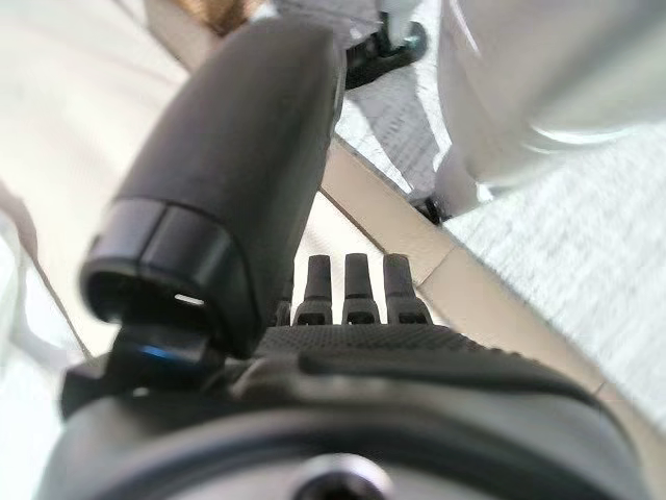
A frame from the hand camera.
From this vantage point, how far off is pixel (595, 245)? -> 55.4 cm.
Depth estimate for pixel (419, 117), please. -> 60.9 cm.
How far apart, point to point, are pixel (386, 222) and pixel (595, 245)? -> 43.4 cm.
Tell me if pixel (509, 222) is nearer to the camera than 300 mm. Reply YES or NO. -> NO.
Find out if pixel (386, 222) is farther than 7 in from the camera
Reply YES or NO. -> YES.
